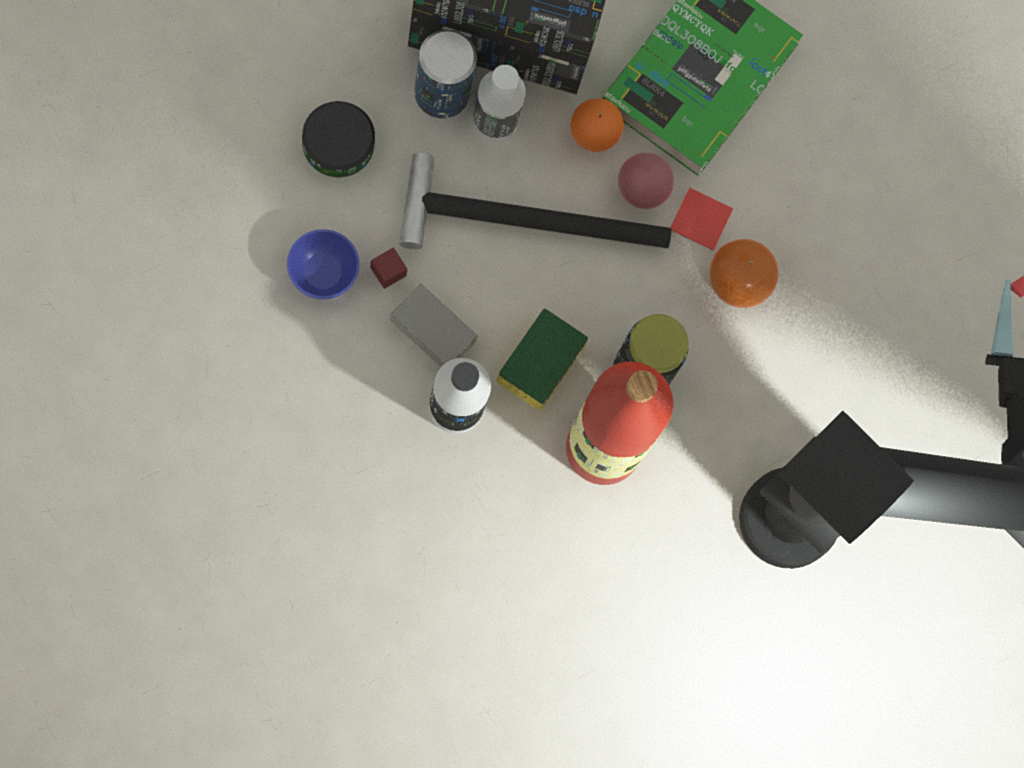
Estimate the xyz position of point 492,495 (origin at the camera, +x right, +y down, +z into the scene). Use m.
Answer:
(-0.022, 0.127, 2.607)

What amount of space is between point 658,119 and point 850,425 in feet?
2.22

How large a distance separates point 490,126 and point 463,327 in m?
0.24

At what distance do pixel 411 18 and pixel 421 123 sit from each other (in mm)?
131

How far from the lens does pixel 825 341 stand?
268.7cm

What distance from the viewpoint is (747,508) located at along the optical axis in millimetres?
2595

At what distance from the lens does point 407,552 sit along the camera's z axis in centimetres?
258.2

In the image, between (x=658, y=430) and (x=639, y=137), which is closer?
(x=658, y=430)

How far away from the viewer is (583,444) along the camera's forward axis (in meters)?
2.51

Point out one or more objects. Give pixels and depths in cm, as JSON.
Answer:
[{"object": "block", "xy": [433, 326], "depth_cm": 261.8}]

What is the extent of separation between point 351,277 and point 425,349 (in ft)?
0.39

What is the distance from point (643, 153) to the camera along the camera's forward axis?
104.95 inches

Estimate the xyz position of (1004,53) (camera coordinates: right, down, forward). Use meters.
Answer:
(0.604, -0.405, 2.795)

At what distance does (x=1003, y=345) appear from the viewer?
2.51 metres

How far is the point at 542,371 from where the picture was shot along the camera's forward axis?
8.546 feet

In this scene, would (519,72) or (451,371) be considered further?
(519,72)

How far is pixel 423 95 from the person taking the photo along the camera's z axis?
2659 millimetres
